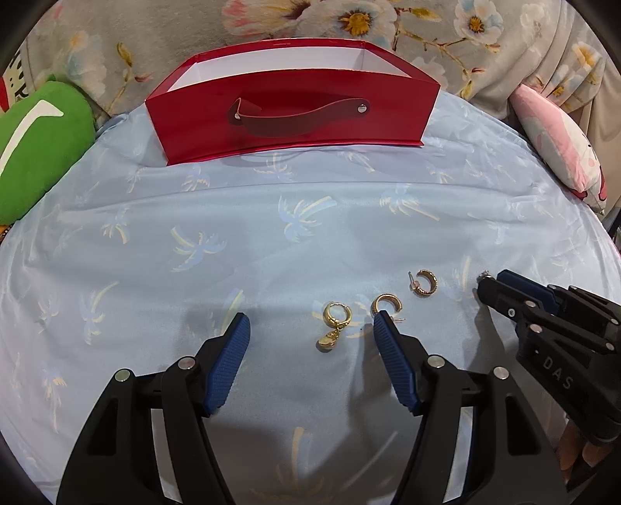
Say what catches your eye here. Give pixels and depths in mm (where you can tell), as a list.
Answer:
- smooth half hoop (384, 297)
- green plush cushion (39, 143)
- glossy red paper bag (291, 116): 186 mm
- rounded drop charm (328, 342): 119 mm

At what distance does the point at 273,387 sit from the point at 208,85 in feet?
0.802

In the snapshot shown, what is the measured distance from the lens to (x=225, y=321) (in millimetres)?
124

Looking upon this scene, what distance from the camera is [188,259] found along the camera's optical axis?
15.0 centimetres

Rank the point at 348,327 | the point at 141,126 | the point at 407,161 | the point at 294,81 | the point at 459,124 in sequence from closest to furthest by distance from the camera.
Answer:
the point at 348,327 → the point at 294,81 → the point at 407,161 → the point at 141,126 → the point at 459,124

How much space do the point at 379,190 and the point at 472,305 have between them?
0.405 feet

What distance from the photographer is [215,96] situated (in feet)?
0.592

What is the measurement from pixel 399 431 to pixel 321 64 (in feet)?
1.703

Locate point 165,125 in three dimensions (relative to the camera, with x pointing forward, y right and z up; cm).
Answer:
(19.0, -15.2, 13.2)

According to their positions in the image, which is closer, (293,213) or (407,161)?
(293,213)

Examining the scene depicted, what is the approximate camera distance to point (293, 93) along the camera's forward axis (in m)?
0.196

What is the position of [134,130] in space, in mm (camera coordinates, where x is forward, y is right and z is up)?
(281, -295, 204)

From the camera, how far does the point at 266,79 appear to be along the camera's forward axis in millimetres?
178

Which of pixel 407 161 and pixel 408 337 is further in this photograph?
pixel 407 161

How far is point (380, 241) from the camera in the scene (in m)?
0.165

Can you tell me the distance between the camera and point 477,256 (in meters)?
0.161

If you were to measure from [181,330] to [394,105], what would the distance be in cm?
28.7

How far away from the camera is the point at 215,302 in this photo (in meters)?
0.131
